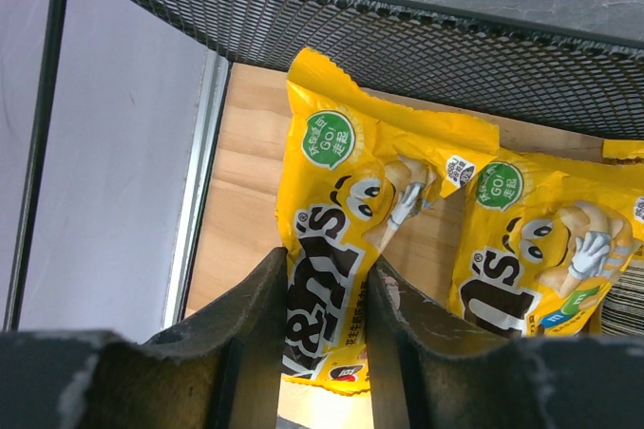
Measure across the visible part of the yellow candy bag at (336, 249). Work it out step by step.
True span ≈ 8.8 cm
Opposite edges: (285, 375), (395, 104)
Span in the image = √((395 − 285)² + (375 − 104)²) = 292 px
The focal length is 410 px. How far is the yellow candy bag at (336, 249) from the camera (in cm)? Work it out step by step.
Depth = focal length × true span / span in the image = 410 × 8.8 / 292 = 12.4 cm
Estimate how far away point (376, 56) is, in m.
0.127
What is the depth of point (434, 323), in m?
0.079
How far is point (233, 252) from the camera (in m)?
0.185
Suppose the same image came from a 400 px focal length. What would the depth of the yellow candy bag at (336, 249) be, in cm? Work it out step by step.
Depth = focal length × true span / span in the image = 400 × 8.8 / 292 = 12.1 cm
